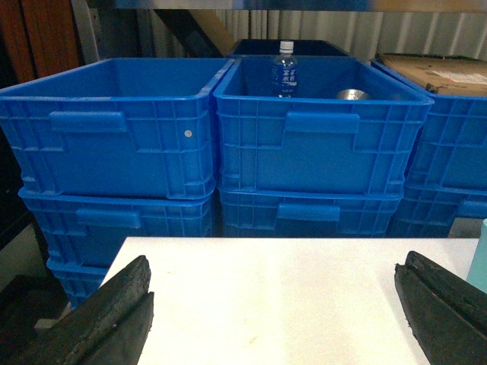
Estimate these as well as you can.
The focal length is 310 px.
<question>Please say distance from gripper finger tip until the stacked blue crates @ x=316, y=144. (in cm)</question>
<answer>Approximately 38.8 centimetres.</answer>
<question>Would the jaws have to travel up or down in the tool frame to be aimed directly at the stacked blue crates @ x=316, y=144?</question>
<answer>Down.</answer>
